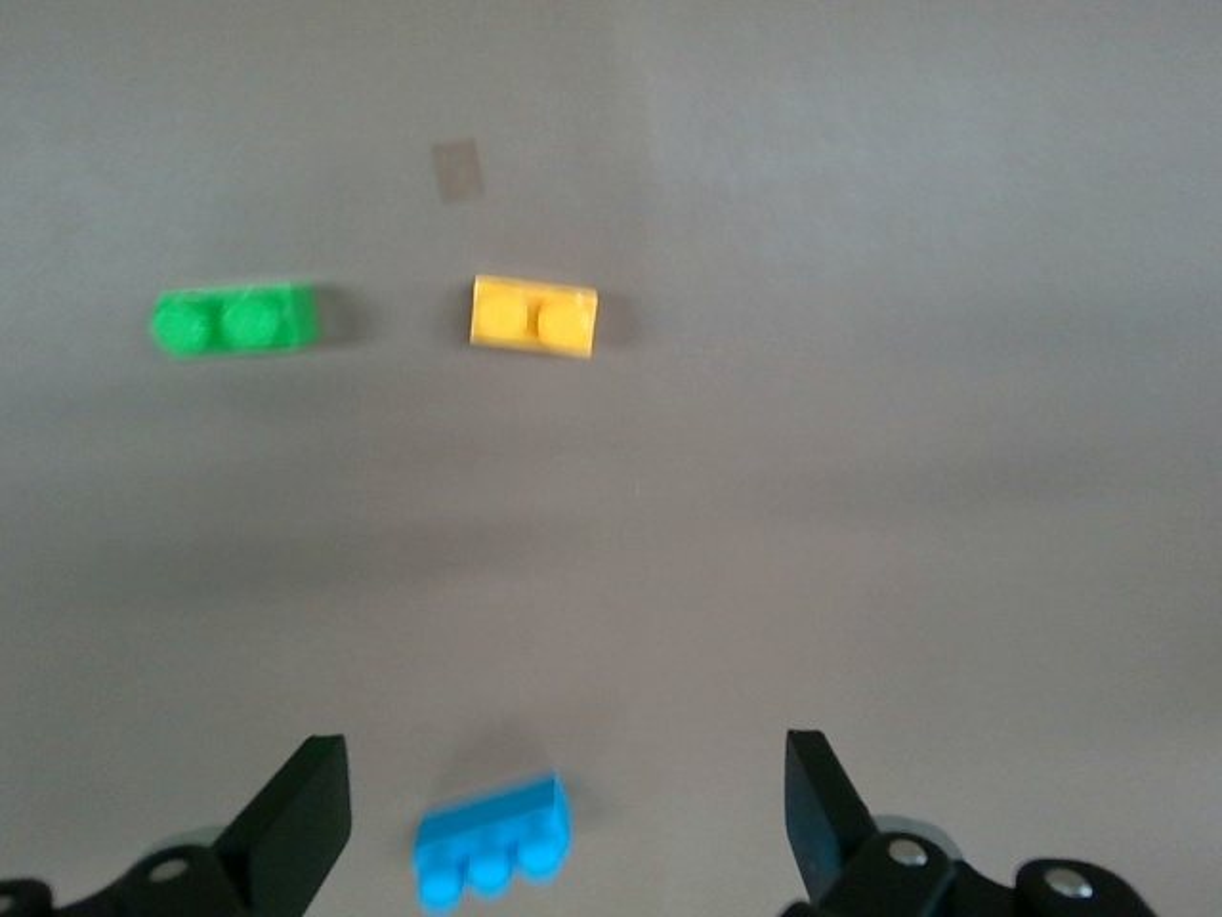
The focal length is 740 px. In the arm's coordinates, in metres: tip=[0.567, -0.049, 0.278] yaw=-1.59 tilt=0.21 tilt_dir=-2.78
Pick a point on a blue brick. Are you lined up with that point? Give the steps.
Blue brick: pixel (495, 849)
Where the gripper would land: (560, 439)
Gap right in the picture ≈ -0.049 m
Gap up in the picture ≈ -0.243 m
Picture right, in the arm's axes = (cos(yaw), sin(yaw)) = (cos(-1.59), sin(-1.59)) = (-0.019, -1.000)
Picture up, in the arm's axes = (-sin(yaw), cos(yaw)) = (1.000, -0.019)
Move = gap right × picture right + gap up × picture up = -0.049 × (-0.019, -1.000) + (-0.243) × (1.000, -0.019) = (-0.242, 0.054) m
Goal = tip + move = (0.567, -0.049) + (-0.242, 0.054) = (0.325, 0.005) m
Length of the move = √((-0.242)² + 0.054²) = 0.248 m
Lined up (within 0.02 m)? 0.248 ≥ 0.02, so no
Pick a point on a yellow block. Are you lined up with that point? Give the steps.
Yellow block: pixel (533, 318)
Where the gripper would land: (560, 439)
Gap right in the picture ≈ -0.011 m
Gap up in the picture ≈ 0.074 m
Picture right, in the arm's axes = (cos(yaw), sin(yaw)) = (cos(-1.59), sin(-1.59)) = (-0.019, -1.000)
Picture up, in the arm's axes = (-sin(yaw), cos(yaw)) = (1.000, -0.019)
Move = gap right × picture right + gap up × picture up = -0.011 × (-0.019, -1.000) + 0.074 × (1.000, -0.019) = (0.074, 0.010) m
Goal = tip + move = (0.567, -0.049) + (0.074, 0.010) = (0.641, -0.039) m
Length of the move = √(0.074² + 0.010²) = 0.075 m
Lined up (within 0.02 m)? 0.075 ≥ 0.02, so no
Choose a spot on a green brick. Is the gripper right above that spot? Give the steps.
Green brick: pixel (233, 321)
Where the gripper would land: (560, 439)
Gap right in the picture ≈ -0.154 m
Gap up in the picture ≈ 0.078 m
Picture right, in the arm's axes = (cos(yaw), sin(yaw)) = (cos(-1.59), sin(-1.59)) = (-0.019, -1.000)
Picture up, in the arm's axes = (-sin(yaw), cos(yaw)) = (1.000, -0.019)
Move = gap right × picture right + gap up × picture up = -0.154 × (-0.019, -1.000) + 0.078 × (1.000, -0.019) = (0.081, 0.153) m
Goal = tip + move = (0.567, -0.049) + (0.081, 0.153) = (0.648, 0.104) m
Length of the move = √(0.081² + 0.153²) = 0.173 m
Lined up (within 0.02 m)? 0.173 ≥ 0.02, so no
